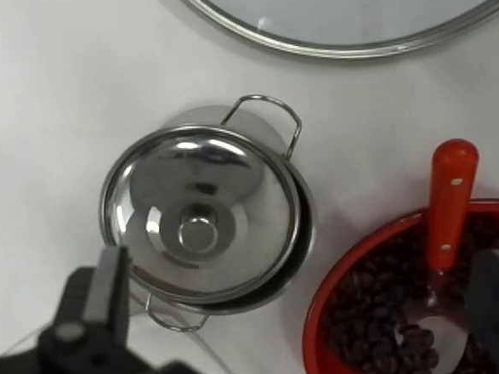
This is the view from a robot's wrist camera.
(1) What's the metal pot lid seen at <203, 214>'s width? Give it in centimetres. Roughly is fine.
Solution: Around 9 centimeters
